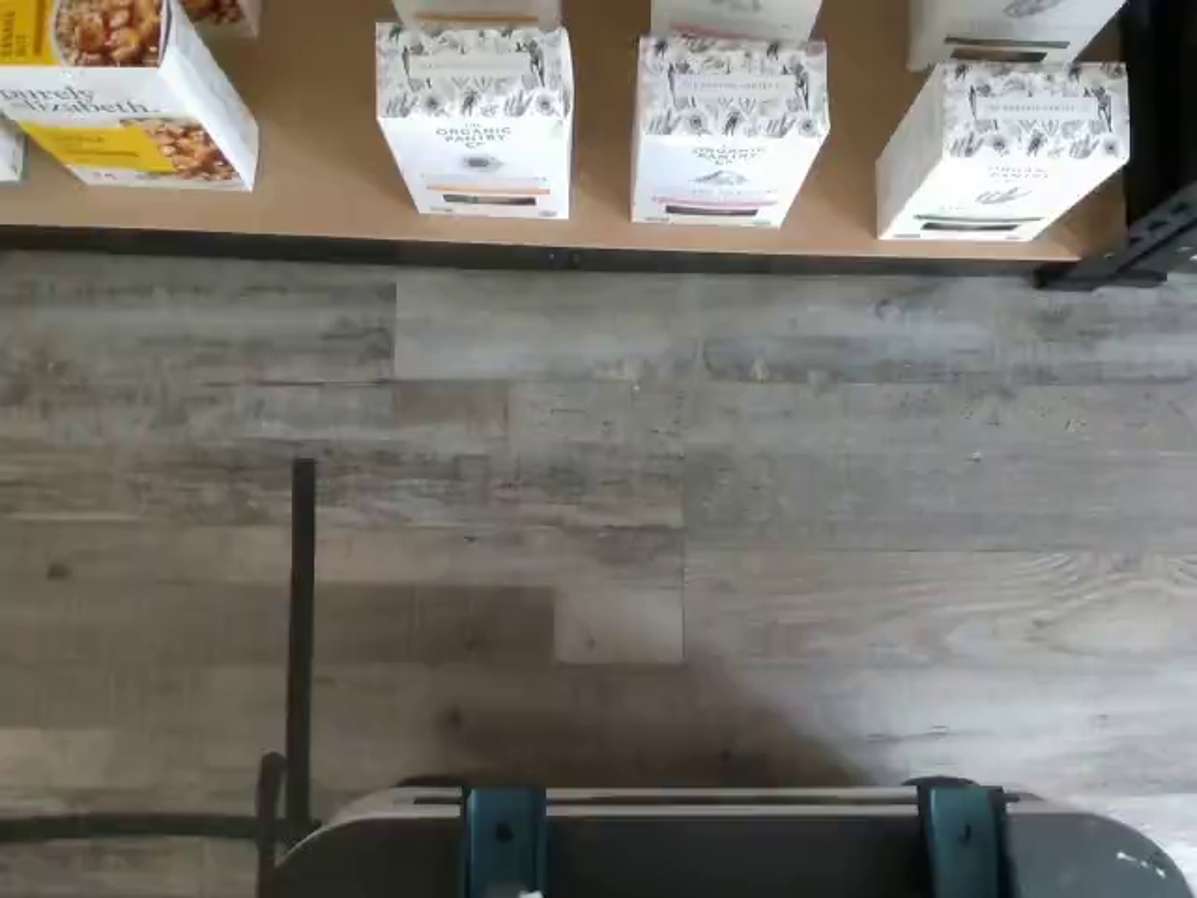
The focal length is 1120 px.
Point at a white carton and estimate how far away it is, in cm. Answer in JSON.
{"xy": [475, 101], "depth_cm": 71.9}
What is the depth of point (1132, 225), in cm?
83.5
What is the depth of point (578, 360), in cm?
95.8
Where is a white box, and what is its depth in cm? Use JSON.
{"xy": [999, 148], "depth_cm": 72.0}
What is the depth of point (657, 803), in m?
0.589
